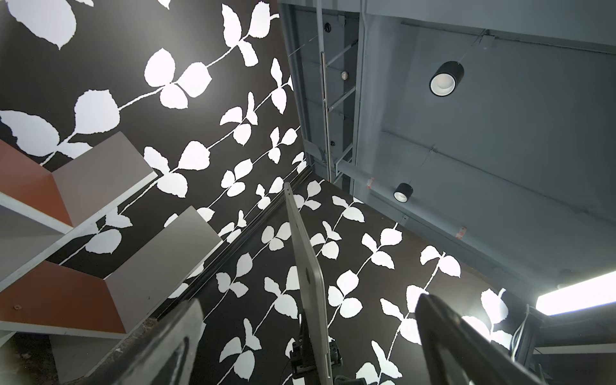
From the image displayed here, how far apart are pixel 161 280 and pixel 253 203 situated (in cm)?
54.9

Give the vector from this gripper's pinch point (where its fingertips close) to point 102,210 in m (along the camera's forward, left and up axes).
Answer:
(0.200, 0.274, 0.020)

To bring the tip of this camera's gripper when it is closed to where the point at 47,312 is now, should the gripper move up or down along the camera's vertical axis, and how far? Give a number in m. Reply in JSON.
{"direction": "down", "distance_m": 0.128}

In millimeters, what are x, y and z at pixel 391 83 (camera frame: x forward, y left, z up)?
(2479, -1027, 1113)

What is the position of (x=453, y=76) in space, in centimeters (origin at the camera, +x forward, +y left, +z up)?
(137.8, -96.7, 66.3)

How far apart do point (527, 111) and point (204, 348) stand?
285.6 cm

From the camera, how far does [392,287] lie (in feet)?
2.740

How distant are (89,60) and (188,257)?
1.415ft

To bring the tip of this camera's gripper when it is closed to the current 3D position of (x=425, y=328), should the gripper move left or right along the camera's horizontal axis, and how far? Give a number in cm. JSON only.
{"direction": "right", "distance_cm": 4.9}

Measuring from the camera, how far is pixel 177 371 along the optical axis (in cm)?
8.2

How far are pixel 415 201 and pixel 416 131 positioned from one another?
31.89 inches

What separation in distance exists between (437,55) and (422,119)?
0.645 meters

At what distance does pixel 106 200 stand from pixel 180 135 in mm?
374

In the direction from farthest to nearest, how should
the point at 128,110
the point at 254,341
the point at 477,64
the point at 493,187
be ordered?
the point at 493,187, the point at 477,64, the point at 254,341, the point at 128,110

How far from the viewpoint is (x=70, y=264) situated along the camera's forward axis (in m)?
0.571

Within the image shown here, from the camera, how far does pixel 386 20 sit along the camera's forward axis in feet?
6.185

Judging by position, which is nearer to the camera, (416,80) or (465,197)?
(416,80)

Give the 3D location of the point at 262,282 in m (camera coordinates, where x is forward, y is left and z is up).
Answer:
(0.921, 0.170, -0.381)

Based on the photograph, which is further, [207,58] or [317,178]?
[317,178]

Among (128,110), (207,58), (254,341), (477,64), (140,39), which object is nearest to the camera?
(140,39)

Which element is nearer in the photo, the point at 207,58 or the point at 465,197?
the point at 207,58

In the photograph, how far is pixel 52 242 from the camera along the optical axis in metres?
0.272

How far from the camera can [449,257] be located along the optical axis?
863mm

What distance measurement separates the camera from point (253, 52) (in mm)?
683

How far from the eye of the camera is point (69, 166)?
350 millimetres

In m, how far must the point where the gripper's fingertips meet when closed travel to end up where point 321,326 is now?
0.196

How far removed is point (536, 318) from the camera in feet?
2.293
